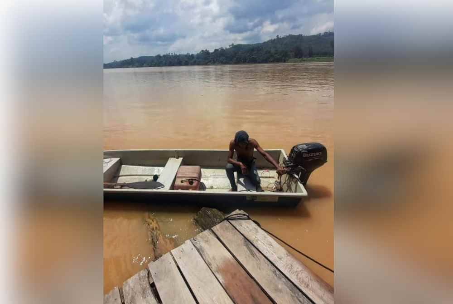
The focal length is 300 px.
From the camera's point of view, which is nearer: the rope or the outboard motor located at (305, 159)? Tell me briefly.
Answer:
That's the rope.
How far apart are the outboard motor located at (305, 159) and the rope located at (248, 218) in real space, point to point, in metres? Tell me briefly.
Answer:
About 1.37m apart.
